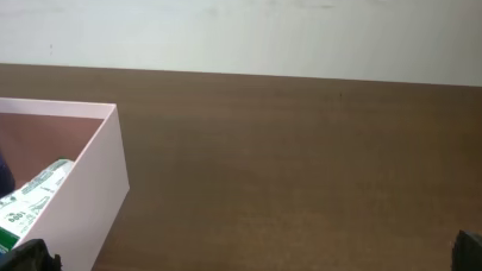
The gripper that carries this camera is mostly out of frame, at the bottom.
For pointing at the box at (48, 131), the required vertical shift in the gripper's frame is down.
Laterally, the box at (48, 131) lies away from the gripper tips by 16.9 cm left.
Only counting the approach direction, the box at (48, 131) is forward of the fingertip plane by 23.3 cm.
